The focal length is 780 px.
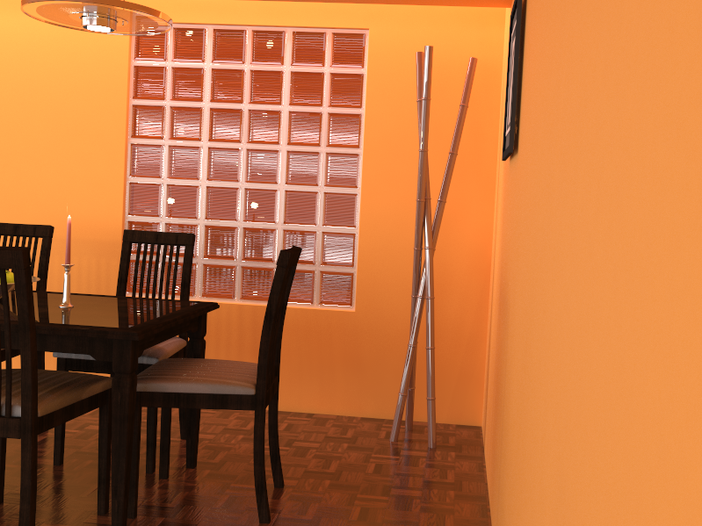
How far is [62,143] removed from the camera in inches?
142

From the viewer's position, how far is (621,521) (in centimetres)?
64

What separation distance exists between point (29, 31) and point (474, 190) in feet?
7.03

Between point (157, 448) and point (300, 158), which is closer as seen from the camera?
point (157, 448)

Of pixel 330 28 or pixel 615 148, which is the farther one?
pixel 330 28

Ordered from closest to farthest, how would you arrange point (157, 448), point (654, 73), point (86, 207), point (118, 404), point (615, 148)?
1. point (654, 73)
2. point (615, 148)
3. point (118, 404)
4. point (157, 448)
5. point (86, 207)

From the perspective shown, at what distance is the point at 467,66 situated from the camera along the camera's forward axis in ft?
10.9

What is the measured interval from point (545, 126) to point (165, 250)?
197 centimetres

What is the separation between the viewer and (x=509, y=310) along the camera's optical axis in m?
2.10

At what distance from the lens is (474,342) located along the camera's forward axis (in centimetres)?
340

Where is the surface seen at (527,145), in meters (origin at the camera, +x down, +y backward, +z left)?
(-0.27, -1.79, -0.41)

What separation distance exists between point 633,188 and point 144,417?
3.00m

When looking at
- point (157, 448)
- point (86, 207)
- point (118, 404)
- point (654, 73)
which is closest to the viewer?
point (654, 73)

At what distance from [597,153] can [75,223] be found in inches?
125

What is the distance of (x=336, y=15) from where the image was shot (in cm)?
339

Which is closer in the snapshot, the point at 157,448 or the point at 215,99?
the point at 157,448

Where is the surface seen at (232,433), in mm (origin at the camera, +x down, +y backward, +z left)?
(684, -3180, 475)

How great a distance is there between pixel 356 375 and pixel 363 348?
0.13 meters

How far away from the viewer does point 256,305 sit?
11.6 ft

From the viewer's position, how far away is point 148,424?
268cm

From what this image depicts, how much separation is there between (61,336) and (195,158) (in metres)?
1.53

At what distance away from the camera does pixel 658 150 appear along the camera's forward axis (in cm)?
58

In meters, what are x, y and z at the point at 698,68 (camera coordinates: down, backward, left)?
(-0.13, -0.49, -0.22)
